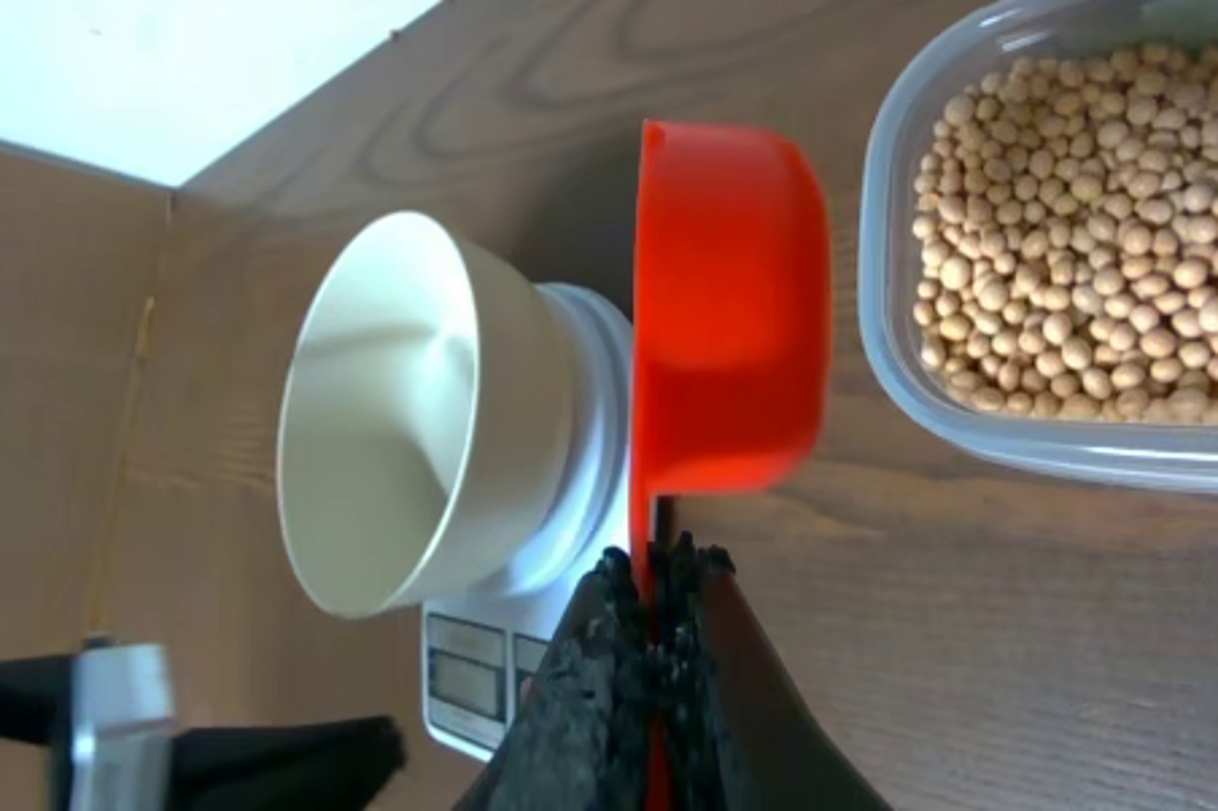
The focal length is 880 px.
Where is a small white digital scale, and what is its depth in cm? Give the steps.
Pixel: (486, 623)
Endpoints: (461, 749), (620, 314)
Apparent size = sqrt((620 - 461)^2 + (749 - 314)^2) = 463 px
Physical size ≈ 22.0 cm
Depth = focal length * physical size / apparent size = 880 * 22.0 / 463 = 41.8 cm
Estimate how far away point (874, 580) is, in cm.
29.3
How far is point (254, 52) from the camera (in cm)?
71.0
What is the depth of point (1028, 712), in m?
0.25
